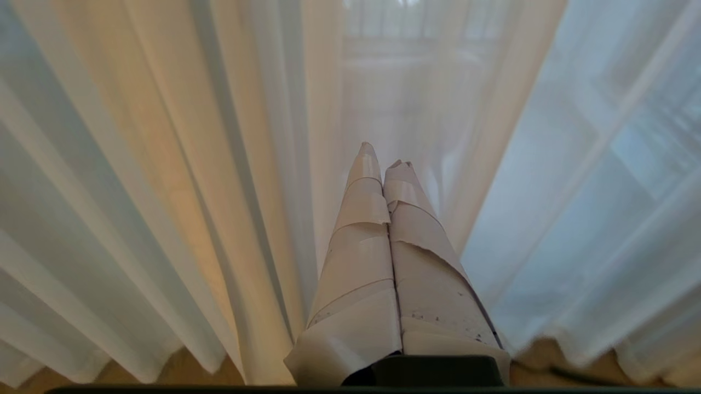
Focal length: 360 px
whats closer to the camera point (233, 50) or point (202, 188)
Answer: That's point (233, 50).
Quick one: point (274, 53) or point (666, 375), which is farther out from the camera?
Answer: Point (666, 375) is more distant.
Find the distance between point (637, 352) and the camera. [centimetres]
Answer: The camera is 107.8 cm from point (637, 352).
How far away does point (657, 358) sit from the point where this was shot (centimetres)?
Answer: Estimated at 103.6 cm.
